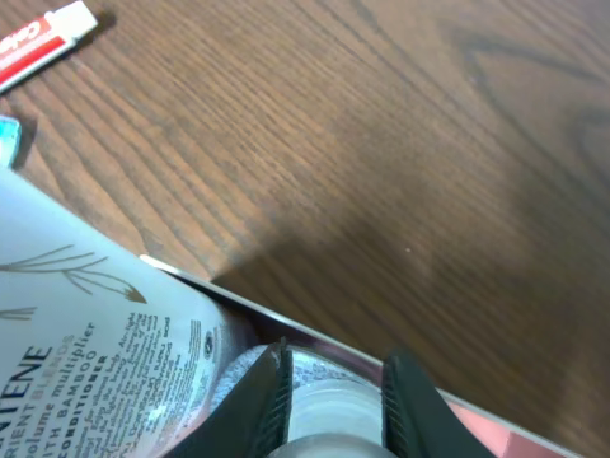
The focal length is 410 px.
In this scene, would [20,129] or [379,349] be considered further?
[20,129]

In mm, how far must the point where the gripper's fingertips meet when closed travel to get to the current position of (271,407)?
17

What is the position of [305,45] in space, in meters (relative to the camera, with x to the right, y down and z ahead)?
(0.001, -0.124, 0.278)

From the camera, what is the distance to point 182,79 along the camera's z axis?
27.6cm

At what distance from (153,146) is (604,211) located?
28.4cm

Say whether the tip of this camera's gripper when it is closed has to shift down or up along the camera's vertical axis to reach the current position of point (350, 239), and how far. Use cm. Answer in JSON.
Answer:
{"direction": "up", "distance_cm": 2.8}

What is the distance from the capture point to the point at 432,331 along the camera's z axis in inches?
9.06

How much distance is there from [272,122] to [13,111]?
166 millimetres

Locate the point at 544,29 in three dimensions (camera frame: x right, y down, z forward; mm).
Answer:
(167, -139, 274)

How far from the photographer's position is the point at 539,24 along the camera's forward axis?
0.28 m

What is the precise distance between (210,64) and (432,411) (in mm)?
267

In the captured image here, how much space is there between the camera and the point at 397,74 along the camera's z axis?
0.27 m

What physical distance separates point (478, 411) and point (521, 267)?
0.281 feet

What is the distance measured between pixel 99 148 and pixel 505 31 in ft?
0.92

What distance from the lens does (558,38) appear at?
272 mm

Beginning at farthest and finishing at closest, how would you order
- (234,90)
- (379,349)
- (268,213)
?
(234,90)
(268,213)
(379,349)

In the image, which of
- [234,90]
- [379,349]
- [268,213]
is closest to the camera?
[379,349]

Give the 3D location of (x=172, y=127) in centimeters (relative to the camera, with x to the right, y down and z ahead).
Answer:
(-8.4, -6.4, 26.8)

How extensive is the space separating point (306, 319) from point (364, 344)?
0.115ft

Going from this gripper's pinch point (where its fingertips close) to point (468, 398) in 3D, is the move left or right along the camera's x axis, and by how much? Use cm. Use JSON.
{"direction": "right", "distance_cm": 8.4}

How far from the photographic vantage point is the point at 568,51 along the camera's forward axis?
26.9 centimetres

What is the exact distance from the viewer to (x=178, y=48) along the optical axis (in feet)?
0.92

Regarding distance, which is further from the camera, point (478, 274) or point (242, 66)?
point (242, 66)

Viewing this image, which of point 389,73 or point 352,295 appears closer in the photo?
point 352,295

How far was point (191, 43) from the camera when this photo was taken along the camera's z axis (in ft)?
0.93

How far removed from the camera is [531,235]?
241 mm

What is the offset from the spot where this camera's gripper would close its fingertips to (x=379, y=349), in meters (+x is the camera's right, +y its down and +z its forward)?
(0.036, 0.033, 0.135)
